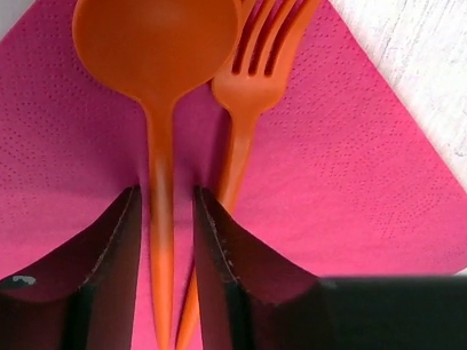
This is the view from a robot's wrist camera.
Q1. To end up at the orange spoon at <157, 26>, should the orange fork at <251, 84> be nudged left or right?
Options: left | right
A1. left

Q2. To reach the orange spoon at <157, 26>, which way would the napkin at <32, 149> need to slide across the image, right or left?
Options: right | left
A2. right

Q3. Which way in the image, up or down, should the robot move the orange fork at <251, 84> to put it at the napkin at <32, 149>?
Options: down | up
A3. down

